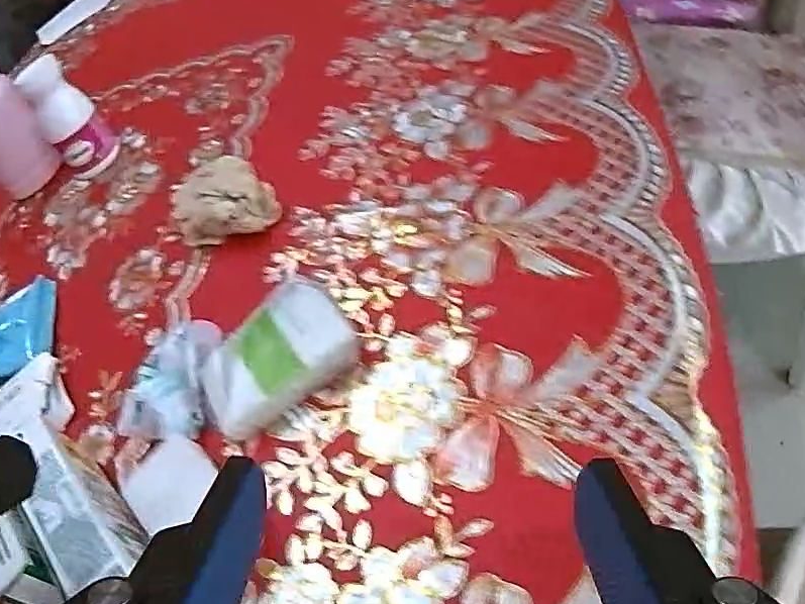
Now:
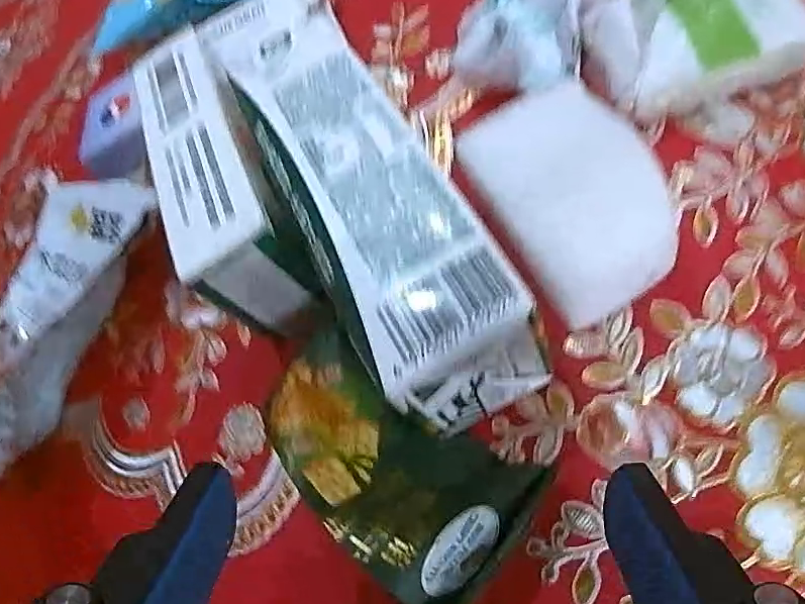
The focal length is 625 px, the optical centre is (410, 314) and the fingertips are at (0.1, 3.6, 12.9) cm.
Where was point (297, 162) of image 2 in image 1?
[33, 523]
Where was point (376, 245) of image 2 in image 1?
[72, 570]
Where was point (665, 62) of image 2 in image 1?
[240, 400]
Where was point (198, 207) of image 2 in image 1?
out of view
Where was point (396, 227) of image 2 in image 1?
[80, 558]
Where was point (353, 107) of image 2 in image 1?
[55, 487]
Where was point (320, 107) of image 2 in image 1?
[40, 488]
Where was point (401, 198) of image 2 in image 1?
[81, 541]
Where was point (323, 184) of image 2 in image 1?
[46, 536]
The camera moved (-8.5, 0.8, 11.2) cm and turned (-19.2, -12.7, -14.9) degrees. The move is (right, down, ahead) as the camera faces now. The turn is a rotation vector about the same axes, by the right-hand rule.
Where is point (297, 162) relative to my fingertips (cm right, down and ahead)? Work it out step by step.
Same point in image 1: (33, 523)
Lens distortion: too large to triangulate
Estimated depth ≈ 14.5 cm
Right of the camera = (x - centre x) × depth / focal length = (297 - 410) × 14.5 / 625 = -2.6 cm
Down from the camera = (y - centre y) × depth / focal length = (162 - 314) × 14.5 / 625 = -3.5 cm
Offset = (right, down, depth) - fingertips = (-2.6, -3.5, 14.5) - (0.1, 3.6, 12.9) = (-2.7, -7.1, 1.6) cm
Between the fingers? no
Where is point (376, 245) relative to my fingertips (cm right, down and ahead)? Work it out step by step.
Same point in image 1: (72, 570)
Lens distortion: too large to triangulate
Estimated depth ≈ 12.9 cm
Right of the camera = (x - centre x) × depth / focal length = (376 - 410) × 12.9 / 625 = -0.7 cm
Down from the camera = (y - centre y) × depth / focal length = (245 - 314) × 12.9 / 625 = -1.4 cm
Offset = (right, down, depth) - fingertips = (-0.7, -1.4, 12.9) - (0.1, 3.6, 12.9) = (-0.8, -5.0, 0.0) cm
Between the fingers? no
